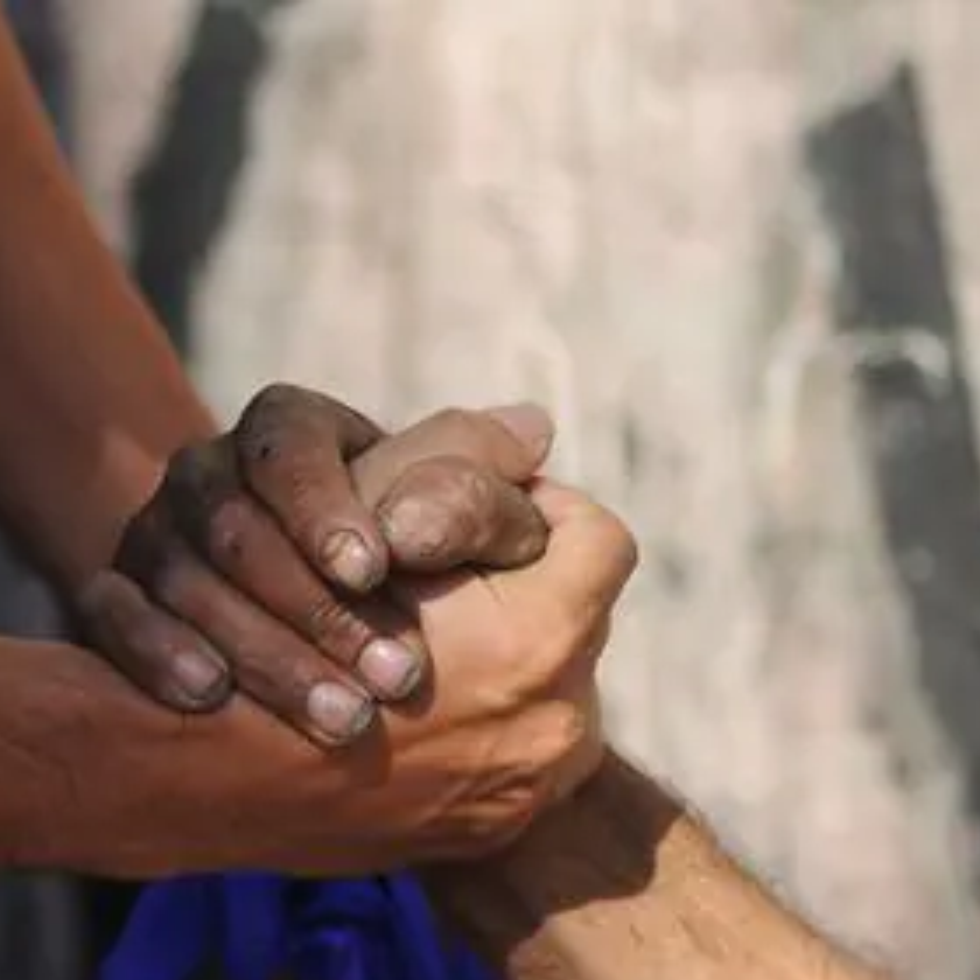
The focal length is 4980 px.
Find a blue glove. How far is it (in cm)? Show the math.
Pixel: (309, 950)
Edge pixels: (124, 929), (495, 978)
Size in the image = √((495 - 124)² + (978 - 929)²) = 374 px
Physical size ≈ 9.5 cm
Depth = focal length × physical size / size in the image = 4980 × 9.5 / 374 = 126.5 cm
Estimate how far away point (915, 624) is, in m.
1.412
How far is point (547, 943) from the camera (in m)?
1.193
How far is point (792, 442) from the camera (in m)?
1.416
